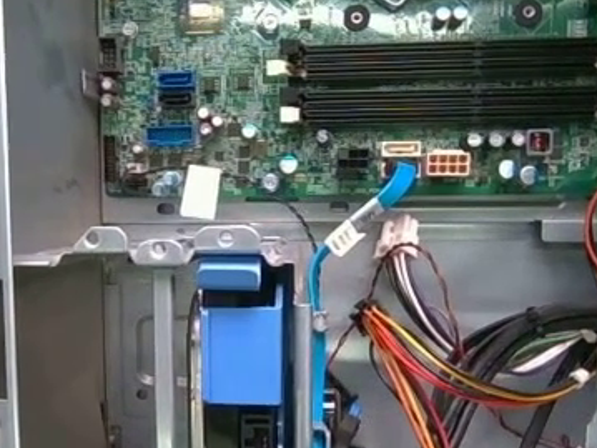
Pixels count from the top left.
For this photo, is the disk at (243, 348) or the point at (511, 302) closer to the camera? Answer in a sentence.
Between the disk at (243, 348) and the point at (511, 302), the lens is nearest to the disk at (243, 348).
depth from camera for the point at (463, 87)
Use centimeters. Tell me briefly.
The depth of the point at (463, 87) is 31.1 centimeters.
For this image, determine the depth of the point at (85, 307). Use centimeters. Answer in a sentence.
In camera coordinates, the point at (85, 307) has a depth of 30.2 centimeters.
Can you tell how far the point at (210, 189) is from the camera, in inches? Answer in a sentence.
The point at (210, 189) has a depth from the camera of 10.4 inches.
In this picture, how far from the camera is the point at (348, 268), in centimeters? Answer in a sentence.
In camera coordinates, the point at (348, 268) has a depth of 32.6 centimeters.
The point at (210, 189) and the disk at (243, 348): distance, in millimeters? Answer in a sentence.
In the real scene, the point at (210, 189) and the disk at (243, 348) are separated by 103 millimeters, point to point.
